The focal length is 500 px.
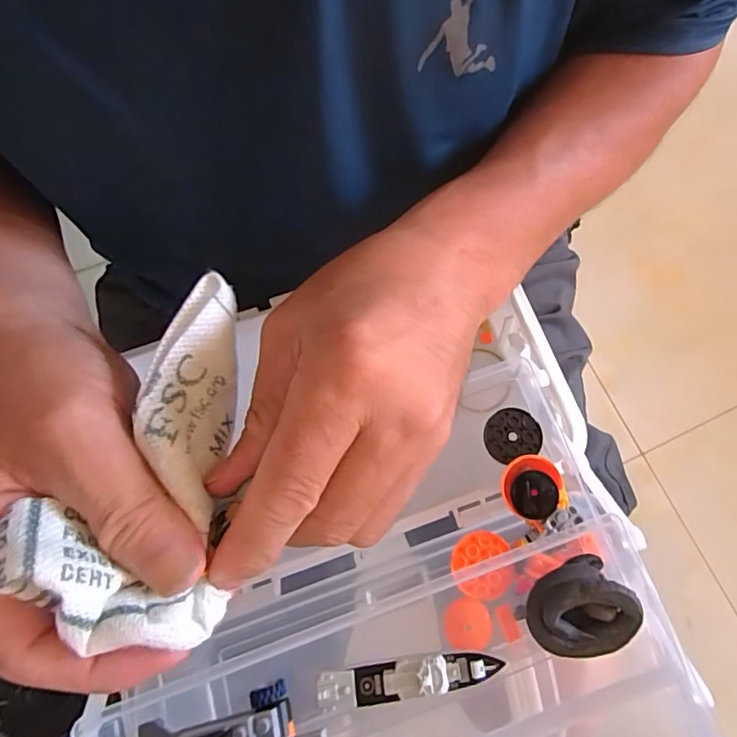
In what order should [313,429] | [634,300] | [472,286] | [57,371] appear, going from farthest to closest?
[634,300] > [472,286] > [57,371] > [313,429]

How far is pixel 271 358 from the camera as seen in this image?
20.3 cm

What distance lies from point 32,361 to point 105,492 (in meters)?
0.057

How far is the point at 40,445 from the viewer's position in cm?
18.0

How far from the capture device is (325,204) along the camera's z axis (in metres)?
0.251

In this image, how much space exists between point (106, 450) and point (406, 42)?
18.6 centimetres

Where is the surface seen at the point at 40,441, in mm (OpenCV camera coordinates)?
(-107, 23, 179)

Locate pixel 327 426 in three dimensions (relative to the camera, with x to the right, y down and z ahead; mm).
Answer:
(-12, 18, 165)

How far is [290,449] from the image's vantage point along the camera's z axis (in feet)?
0.546

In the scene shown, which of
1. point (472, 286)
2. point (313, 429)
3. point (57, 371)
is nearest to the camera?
point (313, 429)

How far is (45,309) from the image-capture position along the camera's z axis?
0.228 m

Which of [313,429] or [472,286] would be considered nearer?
[313,429]

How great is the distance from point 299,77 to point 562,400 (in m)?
0.205

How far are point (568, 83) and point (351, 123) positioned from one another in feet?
0.389

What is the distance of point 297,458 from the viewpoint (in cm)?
16.6

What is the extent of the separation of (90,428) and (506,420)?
191mm

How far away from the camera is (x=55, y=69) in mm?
189

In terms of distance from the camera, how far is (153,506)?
0.609ft

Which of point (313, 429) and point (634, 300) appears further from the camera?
point (634, 300)

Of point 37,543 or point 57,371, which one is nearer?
point 37,543

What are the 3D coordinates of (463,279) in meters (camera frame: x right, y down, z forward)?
(0.042, -0.039, 0.211)

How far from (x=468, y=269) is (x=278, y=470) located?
11.4 cm

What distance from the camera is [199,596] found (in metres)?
0.189
